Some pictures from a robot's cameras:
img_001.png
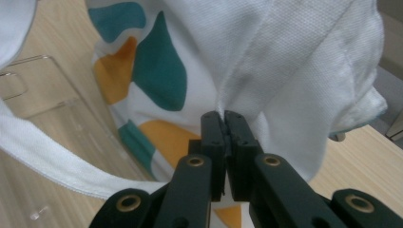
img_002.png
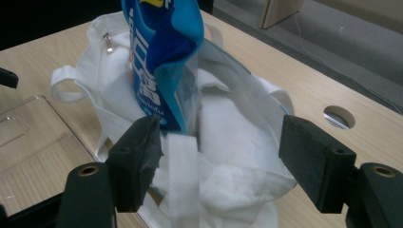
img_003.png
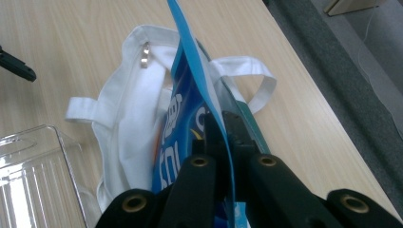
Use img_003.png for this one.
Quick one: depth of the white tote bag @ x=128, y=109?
24.7 cm
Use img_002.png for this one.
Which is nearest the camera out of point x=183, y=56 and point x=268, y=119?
point x=183, y=56
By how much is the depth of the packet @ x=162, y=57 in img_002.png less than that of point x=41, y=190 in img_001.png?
7.4 cm
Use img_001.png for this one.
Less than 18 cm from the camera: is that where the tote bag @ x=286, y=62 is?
yes
